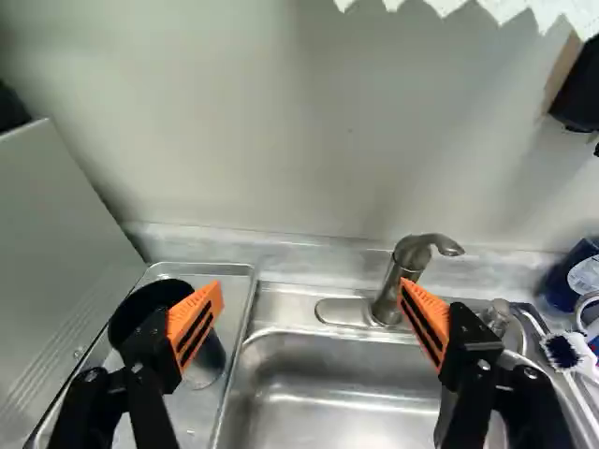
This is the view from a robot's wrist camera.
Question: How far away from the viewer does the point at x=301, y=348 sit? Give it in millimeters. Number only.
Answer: 418

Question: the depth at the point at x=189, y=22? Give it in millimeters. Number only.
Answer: 249

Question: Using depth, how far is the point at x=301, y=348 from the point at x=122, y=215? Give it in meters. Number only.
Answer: 0.455

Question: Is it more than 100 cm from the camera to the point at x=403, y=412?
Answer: Nope

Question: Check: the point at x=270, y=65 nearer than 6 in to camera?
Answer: Nope

